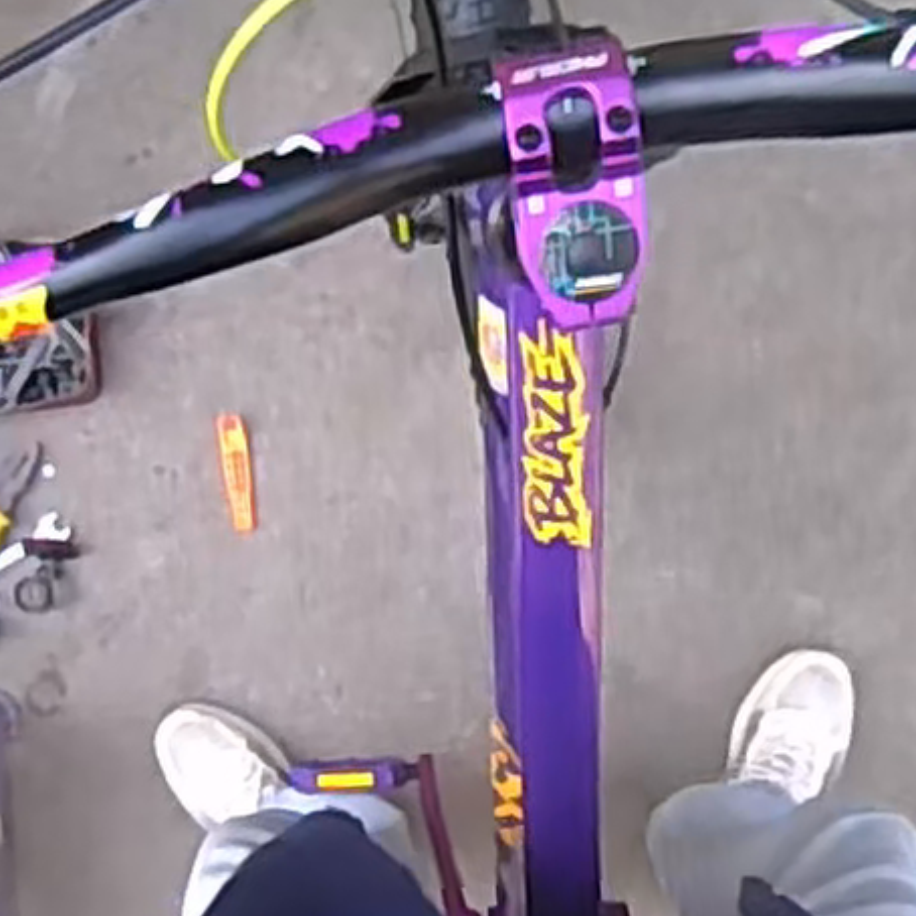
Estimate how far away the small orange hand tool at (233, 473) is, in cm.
143.2
